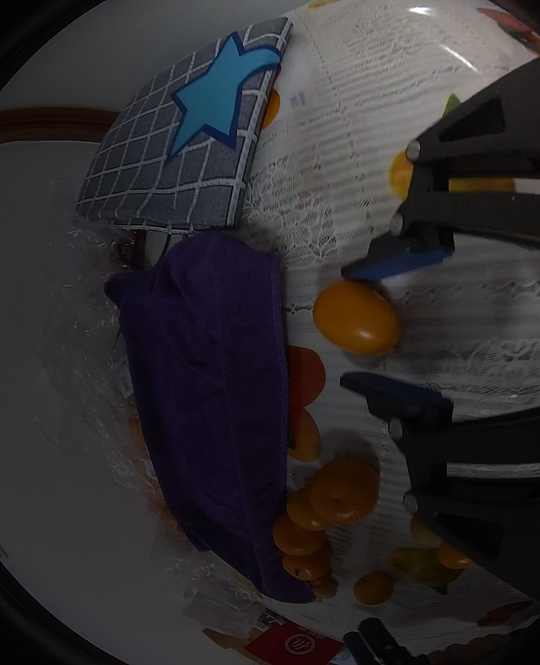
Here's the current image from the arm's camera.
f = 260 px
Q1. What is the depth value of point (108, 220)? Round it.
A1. ~23 cm

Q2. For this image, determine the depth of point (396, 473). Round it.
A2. ~12 cm

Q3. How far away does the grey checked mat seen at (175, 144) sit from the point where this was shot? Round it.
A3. ~19 cm

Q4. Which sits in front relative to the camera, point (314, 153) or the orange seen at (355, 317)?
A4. the orange seen at (355, 317)

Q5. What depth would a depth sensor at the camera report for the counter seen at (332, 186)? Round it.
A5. ~13 cm

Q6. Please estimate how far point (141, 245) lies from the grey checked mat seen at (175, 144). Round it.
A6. ~16 cm

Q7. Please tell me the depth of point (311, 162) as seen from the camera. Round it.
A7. ~13 cm

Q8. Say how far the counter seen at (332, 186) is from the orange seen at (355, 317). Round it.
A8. ~8 cm

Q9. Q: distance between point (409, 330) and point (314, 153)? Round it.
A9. ~12 cm

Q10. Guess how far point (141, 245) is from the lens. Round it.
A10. ~30 cm

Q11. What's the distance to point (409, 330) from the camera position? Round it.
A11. ~11 cm

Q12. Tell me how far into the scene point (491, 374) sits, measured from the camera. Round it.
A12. ~9 cm

